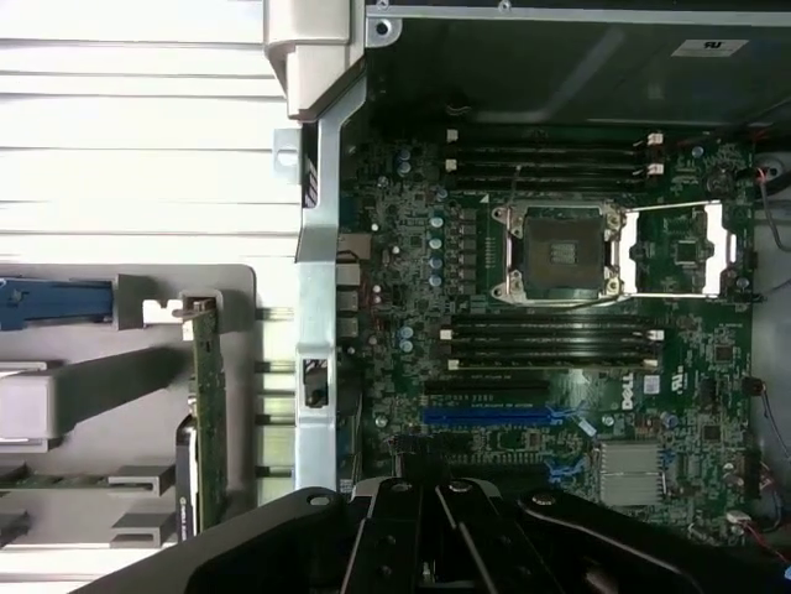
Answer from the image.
Question: If this photo were cut into a left photo and a right photo, which one, left or right, would the motherboard at 545,303 mostly fit into?
Answer: right

Question: Would the motherboard at 545,303 sit on the right once the photo is rotated through 180 degrees?
Answer: no

Question: Gust hitting the processor chip at 564,248 on its outward-facing side: would it move left or right in the photo?
Answer: left

Question: Is the strip of image to the left of the processor chip at 564,248 wider than the strip to its right?
Answer: yes

